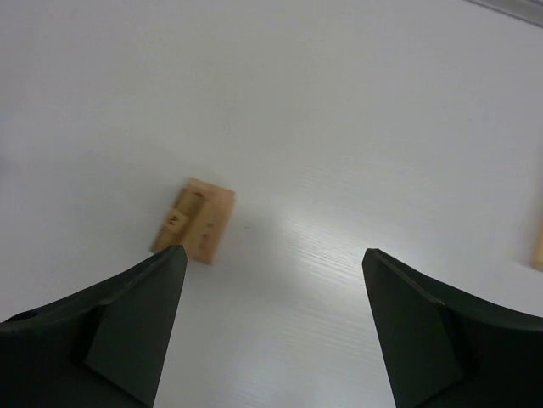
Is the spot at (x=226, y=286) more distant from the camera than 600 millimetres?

No.

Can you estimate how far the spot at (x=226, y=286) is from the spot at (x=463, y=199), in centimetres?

That's roughly 28.3 centimetres.

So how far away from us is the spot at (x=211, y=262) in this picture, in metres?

Roughly 0.360 metres.

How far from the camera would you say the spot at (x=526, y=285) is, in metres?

Maybe 0.371 metres.

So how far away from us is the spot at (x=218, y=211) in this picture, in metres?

Depth: 0.335 metres.

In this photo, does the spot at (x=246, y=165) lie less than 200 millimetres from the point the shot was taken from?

No.

